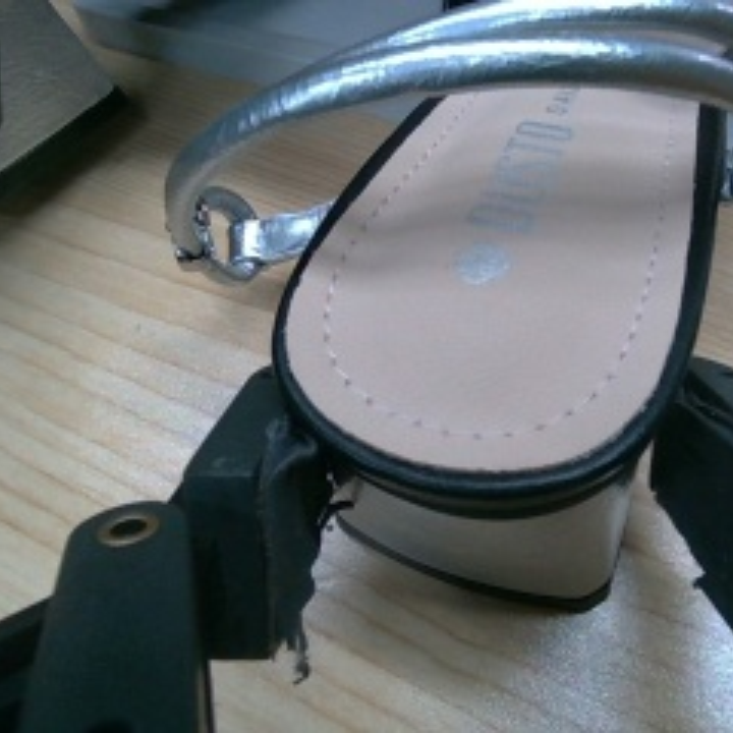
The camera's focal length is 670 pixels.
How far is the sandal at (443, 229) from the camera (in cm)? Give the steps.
Actual span ≈ 5.6 cm
Edges: (209, 128), (694, 338)
Span in the image = √((694 - 209)² + (338 - 128)²) = 529 px
Distance = focal length · actual span / span in the image = 670 · 5.6 / 529 = 7.1 cm
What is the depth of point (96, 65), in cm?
18.1
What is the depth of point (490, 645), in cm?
10.9
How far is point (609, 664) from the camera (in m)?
0.106
